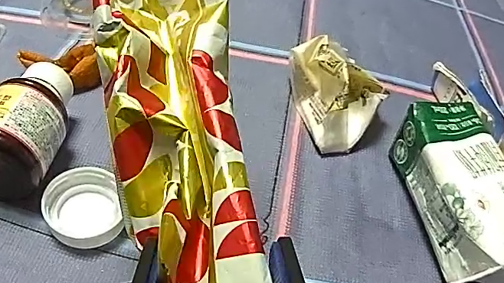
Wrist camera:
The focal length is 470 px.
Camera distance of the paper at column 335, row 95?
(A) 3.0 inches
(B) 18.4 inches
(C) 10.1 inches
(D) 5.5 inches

(C)

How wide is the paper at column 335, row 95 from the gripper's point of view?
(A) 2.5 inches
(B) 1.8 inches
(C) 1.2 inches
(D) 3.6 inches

(B)

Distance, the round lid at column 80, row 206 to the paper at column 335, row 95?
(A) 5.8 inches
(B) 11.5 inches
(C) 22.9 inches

(A)

